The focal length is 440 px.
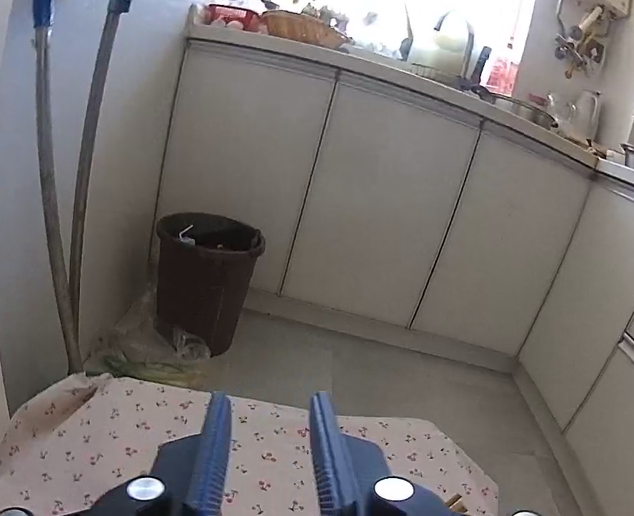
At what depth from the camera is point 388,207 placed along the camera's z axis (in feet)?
3.837

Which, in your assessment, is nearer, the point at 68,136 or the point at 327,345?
the point at 68,136

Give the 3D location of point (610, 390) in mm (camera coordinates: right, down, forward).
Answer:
(719, 295, 857)

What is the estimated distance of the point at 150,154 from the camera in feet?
3.355

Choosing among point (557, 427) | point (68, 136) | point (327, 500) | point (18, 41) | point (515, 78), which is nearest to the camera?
point (327, 500)

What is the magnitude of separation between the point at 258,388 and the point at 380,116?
0.740 meters

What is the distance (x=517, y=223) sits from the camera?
3.862 ft

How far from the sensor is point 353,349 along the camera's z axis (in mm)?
1273

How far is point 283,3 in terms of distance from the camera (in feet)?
4.895

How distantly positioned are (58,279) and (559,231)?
4.155 feet

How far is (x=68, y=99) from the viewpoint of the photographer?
22.41 inches

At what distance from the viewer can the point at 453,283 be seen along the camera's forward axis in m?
1.246

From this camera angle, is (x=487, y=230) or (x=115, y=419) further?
(x=487, y=230)

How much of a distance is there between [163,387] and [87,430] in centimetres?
12.8

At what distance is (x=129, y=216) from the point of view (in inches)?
38.54

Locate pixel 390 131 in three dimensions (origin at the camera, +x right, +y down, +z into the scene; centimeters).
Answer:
(19.3, -32.7, 110.2)

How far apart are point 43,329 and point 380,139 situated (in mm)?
891

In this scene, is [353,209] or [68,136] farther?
[353,209]

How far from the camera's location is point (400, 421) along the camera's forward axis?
1.966 feet

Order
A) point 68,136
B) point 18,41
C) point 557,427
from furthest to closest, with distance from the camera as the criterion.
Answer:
point 557,427
point 68,136
point 18,41

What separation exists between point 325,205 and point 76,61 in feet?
2.440

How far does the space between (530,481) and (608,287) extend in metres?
0.531

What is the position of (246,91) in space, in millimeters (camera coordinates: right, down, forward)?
(-172, -432, 1068)
